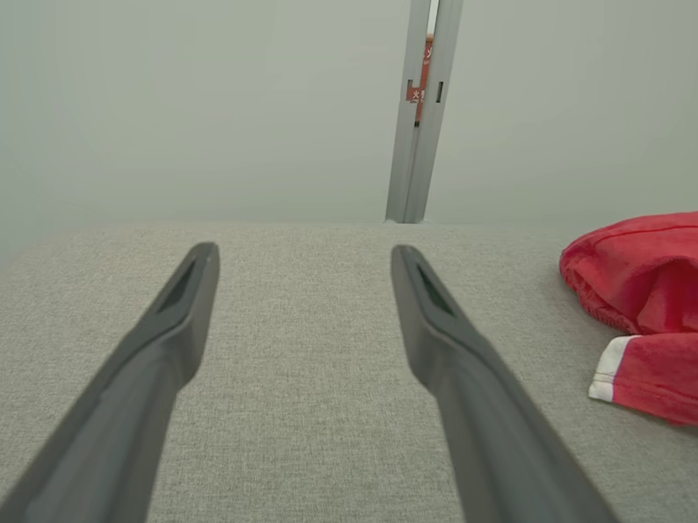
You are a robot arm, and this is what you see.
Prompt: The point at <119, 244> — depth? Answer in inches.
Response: About 16.9 in.

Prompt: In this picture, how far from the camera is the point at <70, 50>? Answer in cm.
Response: About 61.5 cm.

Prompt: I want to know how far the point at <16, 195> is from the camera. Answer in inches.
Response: About 28.3 in.

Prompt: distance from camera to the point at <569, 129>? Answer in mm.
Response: About 804 mm.

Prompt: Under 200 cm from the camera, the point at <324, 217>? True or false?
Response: True.

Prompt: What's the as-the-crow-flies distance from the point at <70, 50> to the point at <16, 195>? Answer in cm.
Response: About 30.3 cm.

